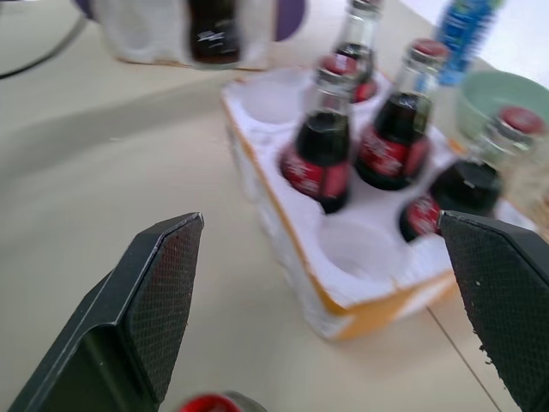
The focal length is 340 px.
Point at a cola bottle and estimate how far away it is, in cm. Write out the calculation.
Pixel: (393, 148)
Edges: (385, 189), (416, 41)
Apparent size = √((416 − 385)² + (189 − 41)²) = 151 px
Physical size ≈ 11.8 cm
Depth = focal length × physical size ÷ apparent size = 340 × 11.8 ÷ 151 = 26.6 cm
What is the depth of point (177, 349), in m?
0.078
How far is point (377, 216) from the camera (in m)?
0.289
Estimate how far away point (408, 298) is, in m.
0.244
